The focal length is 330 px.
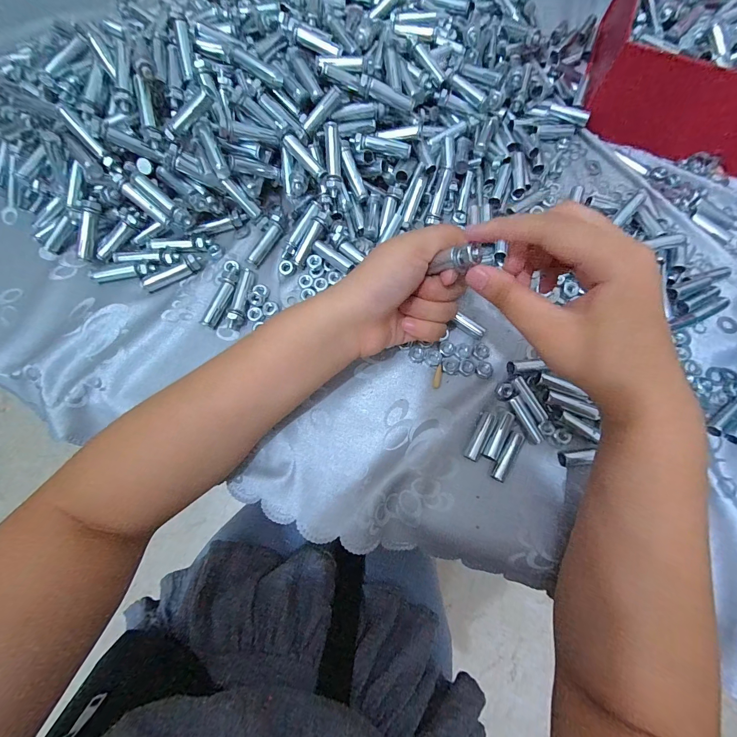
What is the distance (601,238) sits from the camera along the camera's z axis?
154mm

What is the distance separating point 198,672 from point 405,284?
0.392 meters

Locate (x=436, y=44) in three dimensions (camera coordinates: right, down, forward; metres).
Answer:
(0.066, -0.317, 0.326)

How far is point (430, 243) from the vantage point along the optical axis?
0.200m

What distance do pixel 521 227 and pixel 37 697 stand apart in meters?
0.349

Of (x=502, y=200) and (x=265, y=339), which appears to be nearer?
(x=265, y=339)

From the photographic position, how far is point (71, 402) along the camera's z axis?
0.871 feet

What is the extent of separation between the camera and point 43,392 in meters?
0.262

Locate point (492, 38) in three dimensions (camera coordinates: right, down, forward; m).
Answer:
(0.132, -0.351, 0.355)

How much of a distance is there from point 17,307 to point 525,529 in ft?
1.480

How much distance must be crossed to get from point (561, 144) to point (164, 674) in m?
0.640

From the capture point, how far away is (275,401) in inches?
8.49

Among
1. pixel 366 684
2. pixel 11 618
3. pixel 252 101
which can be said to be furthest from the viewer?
pixel 366 684

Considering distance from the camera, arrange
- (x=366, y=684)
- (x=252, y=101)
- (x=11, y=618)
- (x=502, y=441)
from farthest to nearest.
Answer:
(x=366, y=684), (x=252, y=101), (x=502, y=441), (x=11, y=618)

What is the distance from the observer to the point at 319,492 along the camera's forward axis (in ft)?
0.827

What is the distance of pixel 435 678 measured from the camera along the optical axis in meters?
0.347

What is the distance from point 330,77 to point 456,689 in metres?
0.603

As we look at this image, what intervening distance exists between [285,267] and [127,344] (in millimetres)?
145

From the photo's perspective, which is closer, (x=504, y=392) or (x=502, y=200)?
(x=504, y=392)

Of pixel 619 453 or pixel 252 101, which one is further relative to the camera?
pixel 252 101

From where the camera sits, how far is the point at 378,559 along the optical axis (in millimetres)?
455

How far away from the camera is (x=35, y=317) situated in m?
0.281

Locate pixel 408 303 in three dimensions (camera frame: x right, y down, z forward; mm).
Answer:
(28, -45, 232)
